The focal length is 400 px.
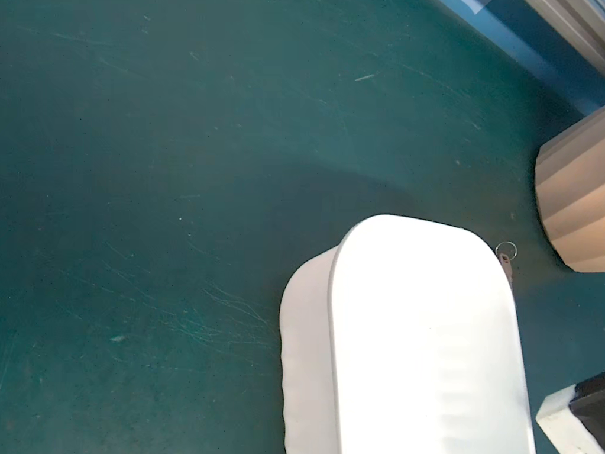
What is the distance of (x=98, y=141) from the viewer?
194 mm

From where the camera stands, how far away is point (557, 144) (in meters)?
0.459

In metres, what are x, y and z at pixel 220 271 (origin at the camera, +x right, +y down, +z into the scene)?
(-0.048, 0.025, 0.219)

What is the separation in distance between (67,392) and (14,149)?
10.6 cm

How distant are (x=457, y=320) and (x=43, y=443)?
245 mm

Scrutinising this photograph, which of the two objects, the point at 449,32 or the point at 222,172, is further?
the point at 449,32

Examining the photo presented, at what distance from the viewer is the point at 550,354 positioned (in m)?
0.421

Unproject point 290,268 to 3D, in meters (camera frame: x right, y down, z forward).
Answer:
(-0.010, 0.026, 0.249)

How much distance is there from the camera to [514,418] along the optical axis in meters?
0.250

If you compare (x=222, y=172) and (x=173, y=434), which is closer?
(x=173, y=434)

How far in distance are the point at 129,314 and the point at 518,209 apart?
0.398 m

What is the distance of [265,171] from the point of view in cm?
25.3

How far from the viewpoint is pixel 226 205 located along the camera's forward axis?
23.1 centimetres

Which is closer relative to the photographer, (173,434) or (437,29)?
(173,434)

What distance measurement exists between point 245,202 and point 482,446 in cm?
21.0

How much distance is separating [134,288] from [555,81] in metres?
0.539

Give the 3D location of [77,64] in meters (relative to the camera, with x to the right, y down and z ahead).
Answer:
(-0.115, -0.076, 0.196)

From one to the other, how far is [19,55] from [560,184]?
1.534 ft

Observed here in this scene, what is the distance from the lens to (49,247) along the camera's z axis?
0.170 metres

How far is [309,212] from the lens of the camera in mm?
268

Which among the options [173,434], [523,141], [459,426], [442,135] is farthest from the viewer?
[523,141]

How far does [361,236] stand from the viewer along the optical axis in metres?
0.204

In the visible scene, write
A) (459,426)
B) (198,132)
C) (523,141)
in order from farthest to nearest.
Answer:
(523,141) → (459,426) → (198,132)
